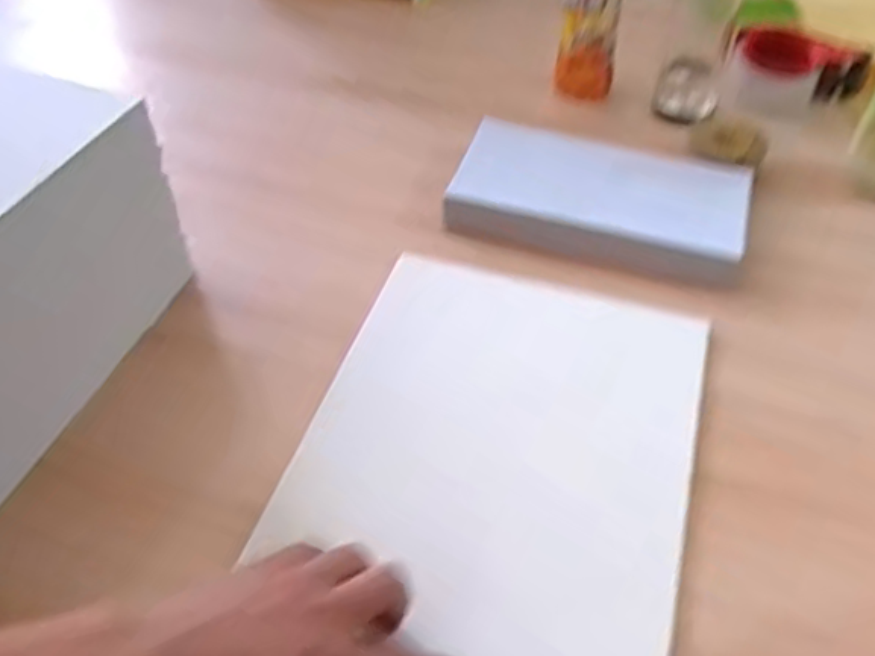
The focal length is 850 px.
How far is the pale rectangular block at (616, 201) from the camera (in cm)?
74.9
